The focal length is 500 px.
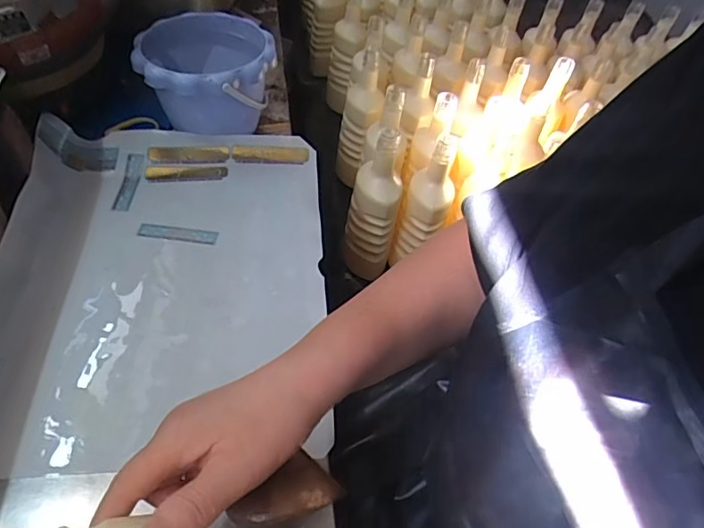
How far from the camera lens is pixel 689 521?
0.648 ft

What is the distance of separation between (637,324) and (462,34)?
0.841m

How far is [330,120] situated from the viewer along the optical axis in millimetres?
1340

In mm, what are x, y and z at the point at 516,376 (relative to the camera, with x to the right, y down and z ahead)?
(85, 58, 257)

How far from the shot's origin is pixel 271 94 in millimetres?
685

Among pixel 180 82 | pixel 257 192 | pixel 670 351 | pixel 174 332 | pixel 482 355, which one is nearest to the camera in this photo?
pixel 670 351

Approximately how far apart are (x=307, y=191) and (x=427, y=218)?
0.661 feet

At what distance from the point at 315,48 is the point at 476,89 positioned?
0.517 m

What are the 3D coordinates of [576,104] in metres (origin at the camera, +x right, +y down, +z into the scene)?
(0.408, -0.289, 0.909)

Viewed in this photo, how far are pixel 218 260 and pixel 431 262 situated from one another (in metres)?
0.241

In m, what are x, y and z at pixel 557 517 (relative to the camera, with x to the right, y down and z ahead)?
(0.095, 0.117, 0.231)

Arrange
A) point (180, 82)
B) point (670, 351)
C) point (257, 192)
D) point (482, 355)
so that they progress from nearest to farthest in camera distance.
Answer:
point (670, 351) < point (482, 355) < point (180, 82) < point (257, 192)

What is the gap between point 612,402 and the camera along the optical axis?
0.220 m

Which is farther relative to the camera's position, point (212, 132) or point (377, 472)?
point (212, 132)

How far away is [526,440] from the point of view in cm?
24.3

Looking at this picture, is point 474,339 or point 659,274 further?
point 474,339

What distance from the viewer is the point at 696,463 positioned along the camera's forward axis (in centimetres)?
20.0

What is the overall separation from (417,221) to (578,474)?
0.526 meters

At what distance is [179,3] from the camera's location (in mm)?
691

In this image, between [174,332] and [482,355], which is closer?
[482,355]

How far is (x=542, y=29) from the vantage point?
3.137ft

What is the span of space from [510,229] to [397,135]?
1.130ft

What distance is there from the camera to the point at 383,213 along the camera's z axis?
2.313ft
